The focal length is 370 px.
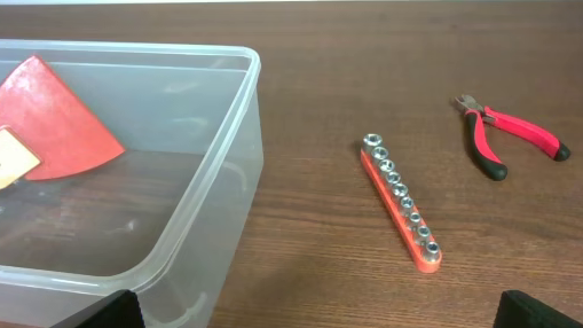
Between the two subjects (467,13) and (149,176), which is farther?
(467,13)

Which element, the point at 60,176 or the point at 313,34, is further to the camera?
the point at 313,34

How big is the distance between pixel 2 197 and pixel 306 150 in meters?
0.262

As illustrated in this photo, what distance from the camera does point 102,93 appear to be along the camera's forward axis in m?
0.327

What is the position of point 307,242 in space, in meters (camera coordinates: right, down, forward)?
(0.012, 0.056, 0.265)

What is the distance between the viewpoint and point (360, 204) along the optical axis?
0.934 feet

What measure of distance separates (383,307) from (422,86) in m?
0.252

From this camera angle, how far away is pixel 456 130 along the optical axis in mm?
335

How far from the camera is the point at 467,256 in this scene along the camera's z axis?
0.798ft

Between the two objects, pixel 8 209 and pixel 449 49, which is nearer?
pixel 8 209

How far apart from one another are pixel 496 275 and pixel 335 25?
0.388 meters

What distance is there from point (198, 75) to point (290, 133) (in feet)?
0.339

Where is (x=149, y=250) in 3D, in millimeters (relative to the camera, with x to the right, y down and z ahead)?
(-102, 63, 274)

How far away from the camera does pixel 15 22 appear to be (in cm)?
61.0

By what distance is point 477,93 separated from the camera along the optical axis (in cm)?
37.4

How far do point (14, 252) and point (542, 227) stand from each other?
1.266 ft

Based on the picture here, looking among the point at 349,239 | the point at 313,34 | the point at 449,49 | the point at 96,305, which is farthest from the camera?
the point at 313,34

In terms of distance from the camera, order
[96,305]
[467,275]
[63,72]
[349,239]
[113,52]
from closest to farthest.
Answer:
1. [96,305]
2. [467,275]
3. [349,239]
4. [113,52]
5. [63,72]

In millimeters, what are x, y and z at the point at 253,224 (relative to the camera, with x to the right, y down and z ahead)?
(-28, 45, 281)

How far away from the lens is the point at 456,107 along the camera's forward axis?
0.359m

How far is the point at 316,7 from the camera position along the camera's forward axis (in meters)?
0.559

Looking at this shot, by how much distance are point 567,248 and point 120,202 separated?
1.101ft

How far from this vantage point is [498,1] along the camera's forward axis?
0.526m
